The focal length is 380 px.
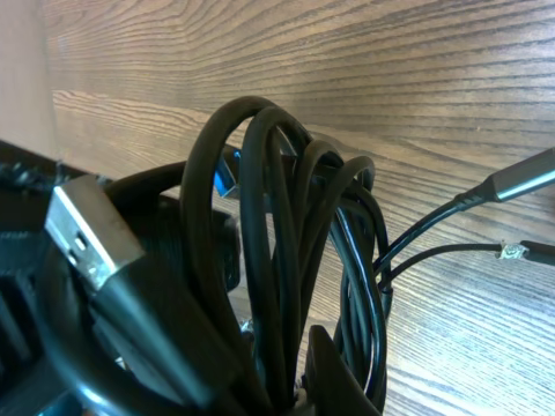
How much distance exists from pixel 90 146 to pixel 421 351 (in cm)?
62.3

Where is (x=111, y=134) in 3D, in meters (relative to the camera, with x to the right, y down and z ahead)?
(-0.256, -0.114, 0.592)

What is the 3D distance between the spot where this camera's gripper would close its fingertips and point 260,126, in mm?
56

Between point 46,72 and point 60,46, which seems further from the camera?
point 46,72

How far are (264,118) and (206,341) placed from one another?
5.9 cm

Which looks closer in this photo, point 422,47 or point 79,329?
point 79,329

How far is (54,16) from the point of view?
2.223 ft

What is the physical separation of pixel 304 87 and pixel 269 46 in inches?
2.09

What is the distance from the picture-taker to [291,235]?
0.09 meters

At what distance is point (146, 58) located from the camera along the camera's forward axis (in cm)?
47.4

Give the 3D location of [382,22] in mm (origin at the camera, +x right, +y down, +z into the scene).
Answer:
(70, -124, 245)

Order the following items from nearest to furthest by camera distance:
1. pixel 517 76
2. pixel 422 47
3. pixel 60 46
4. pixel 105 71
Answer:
pixel 517 76
pixel 422 47
pixel 105 71
pixel 60 46

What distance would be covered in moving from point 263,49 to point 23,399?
1.009ft

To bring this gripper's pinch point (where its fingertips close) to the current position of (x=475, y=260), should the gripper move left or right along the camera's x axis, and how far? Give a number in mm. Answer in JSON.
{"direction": "right", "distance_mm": 120}

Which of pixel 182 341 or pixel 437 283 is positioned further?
pixel 437 283

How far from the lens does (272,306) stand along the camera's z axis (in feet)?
0.27

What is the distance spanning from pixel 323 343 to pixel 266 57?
0.29m

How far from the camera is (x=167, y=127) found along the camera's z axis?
0.47 metres

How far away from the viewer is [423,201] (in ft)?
0.81

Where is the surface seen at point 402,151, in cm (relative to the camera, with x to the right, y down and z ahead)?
(8.6, -3.8, 25.1)

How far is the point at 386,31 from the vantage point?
244 millimetres

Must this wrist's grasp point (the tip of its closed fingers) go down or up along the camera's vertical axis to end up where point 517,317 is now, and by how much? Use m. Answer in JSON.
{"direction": "down", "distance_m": 0.031}

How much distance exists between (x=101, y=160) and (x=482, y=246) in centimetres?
60.3

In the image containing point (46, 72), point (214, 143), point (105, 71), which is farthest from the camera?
point (46, 72)

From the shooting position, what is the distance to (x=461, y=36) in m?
0.21

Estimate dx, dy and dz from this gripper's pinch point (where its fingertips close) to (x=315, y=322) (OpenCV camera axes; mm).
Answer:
(31, 71, 248)

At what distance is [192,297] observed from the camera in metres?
0.07
